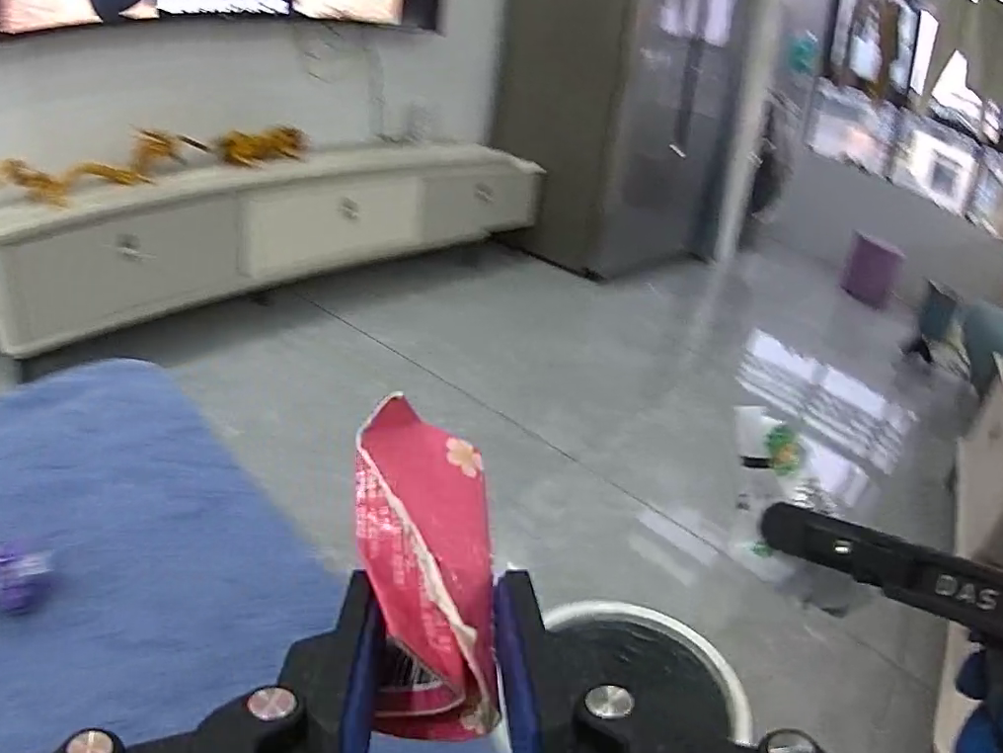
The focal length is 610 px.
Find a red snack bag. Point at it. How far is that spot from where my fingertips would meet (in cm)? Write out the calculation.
Where the fingertips would meet: at (440, 585), depth ~ 13.1 cm
Red snack bag: at (420, 478), depth ~ 12.6 cm
Forward = object depth - fingertip depth = 12.6 - 13.1 = -0.5 cm
Right of the fingertips ~ -0.4 cm
Down from the fingertips ~ -2.4 cm
Total distance = sqrt(forward**2 + right**2 + down**2) = sqrt((-0.5)**2 + (-0.4)**2 + (-2.4)**2) = 2.5 cm
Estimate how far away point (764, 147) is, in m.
2.720
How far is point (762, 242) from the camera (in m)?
3.397
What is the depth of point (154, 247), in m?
1.250
